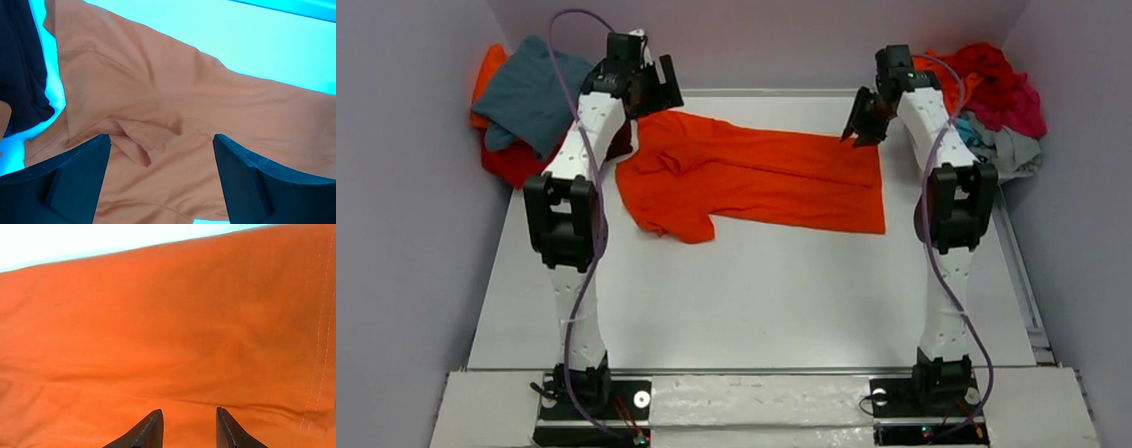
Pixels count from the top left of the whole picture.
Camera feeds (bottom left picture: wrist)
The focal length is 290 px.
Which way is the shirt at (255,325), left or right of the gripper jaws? For alignment with the shirt at (255,325), the direction of travel is right.
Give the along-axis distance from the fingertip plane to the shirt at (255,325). In the gripper's forward direction, the gap from the tips to the shirt at (255,325) measures 0.080 meters.
